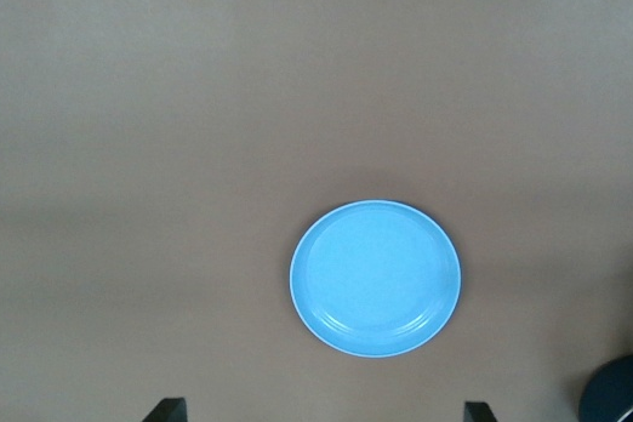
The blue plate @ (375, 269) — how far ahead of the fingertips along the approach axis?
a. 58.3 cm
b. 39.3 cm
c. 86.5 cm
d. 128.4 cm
b. 39.3 cm
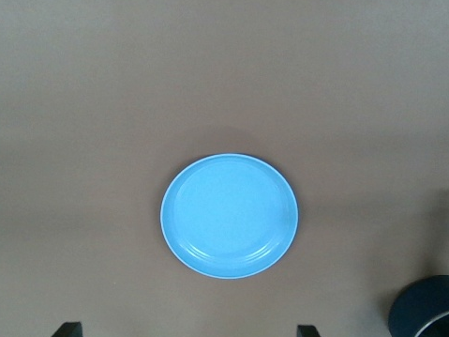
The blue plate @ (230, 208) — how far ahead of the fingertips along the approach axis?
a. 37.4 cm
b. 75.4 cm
a. 37.4 cm
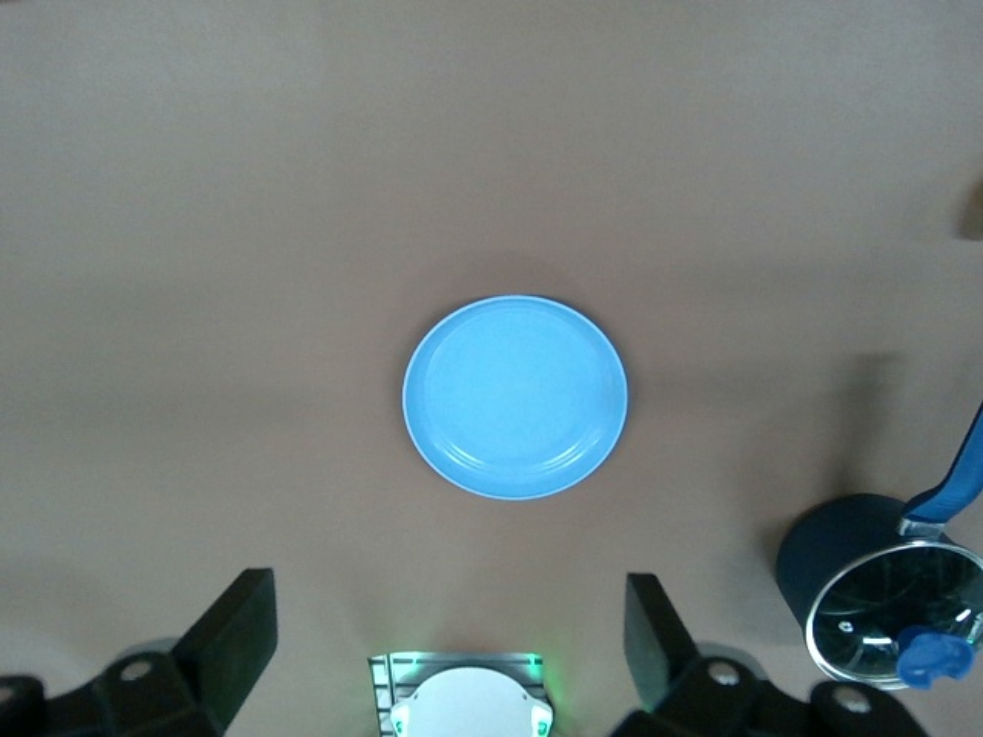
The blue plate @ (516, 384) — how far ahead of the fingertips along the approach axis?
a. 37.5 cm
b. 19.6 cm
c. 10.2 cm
a. 37.5 cm
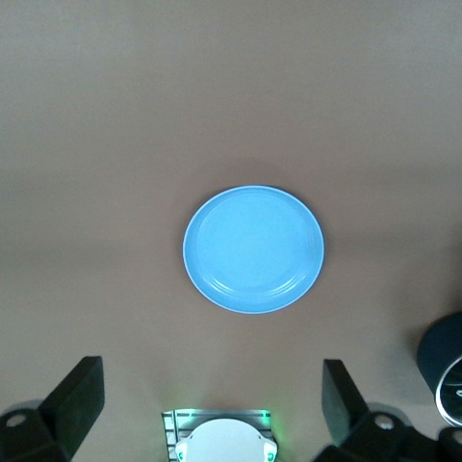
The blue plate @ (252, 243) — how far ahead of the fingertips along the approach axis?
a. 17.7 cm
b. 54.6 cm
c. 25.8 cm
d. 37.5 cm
d. 37.5 cm
